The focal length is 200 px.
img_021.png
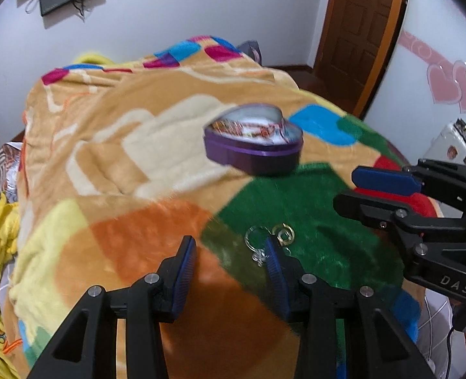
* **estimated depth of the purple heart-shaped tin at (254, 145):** 175 mm.
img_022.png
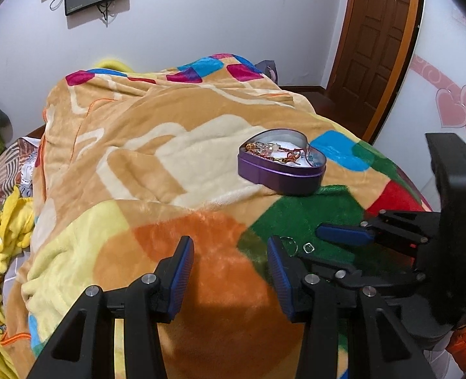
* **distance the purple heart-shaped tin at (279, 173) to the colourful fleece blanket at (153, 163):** 151 mm.
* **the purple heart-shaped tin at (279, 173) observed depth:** 201 mm.
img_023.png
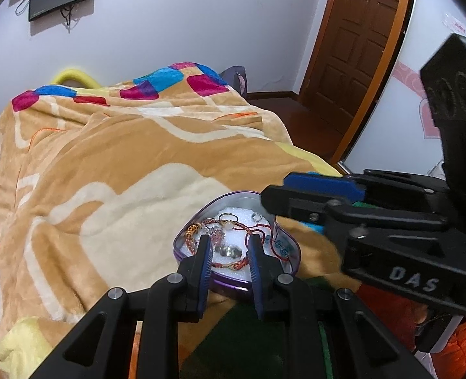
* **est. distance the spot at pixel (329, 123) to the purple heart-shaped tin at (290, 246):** 1948 mm.
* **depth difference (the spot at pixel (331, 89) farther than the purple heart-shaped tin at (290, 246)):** 1399 mm.
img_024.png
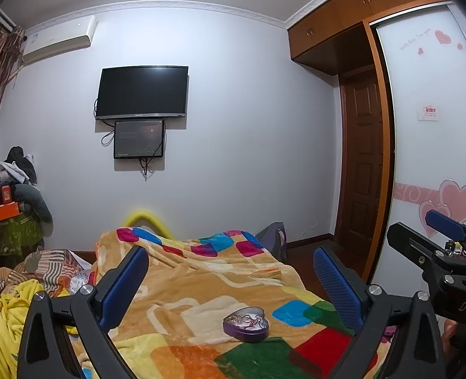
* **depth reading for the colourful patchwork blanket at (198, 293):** 482 mm.
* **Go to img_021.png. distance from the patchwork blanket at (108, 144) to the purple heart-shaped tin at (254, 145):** 182 mm.
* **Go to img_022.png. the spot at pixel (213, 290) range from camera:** 116 mm.
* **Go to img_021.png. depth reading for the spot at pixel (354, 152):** 221 mm.
